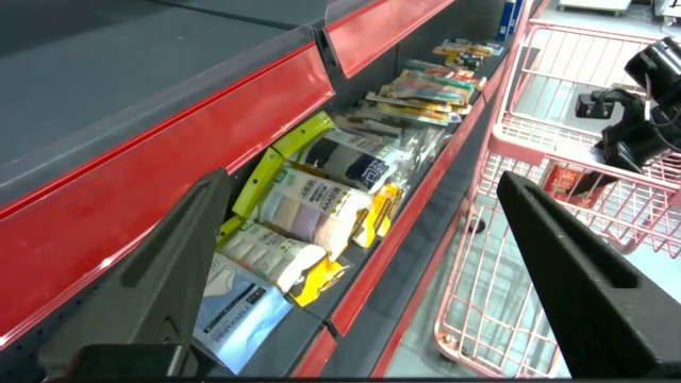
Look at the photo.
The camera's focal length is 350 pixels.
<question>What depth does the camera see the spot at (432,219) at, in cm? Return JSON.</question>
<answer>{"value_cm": 122.9}</answer>
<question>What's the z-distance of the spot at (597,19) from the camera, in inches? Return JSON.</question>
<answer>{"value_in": 136.8}</answer>
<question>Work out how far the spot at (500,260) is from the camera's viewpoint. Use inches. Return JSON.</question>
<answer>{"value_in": 48.7}</answer>
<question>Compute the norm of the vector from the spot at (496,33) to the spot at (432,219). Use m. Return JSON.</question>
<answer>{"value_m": 0.849}</answer>
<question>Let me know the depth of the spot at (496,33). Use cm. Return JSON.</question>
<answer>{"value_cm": 143.8}</answer>
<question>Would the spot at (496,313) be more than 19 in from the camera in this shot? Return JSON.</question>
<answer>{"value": true}</answer>
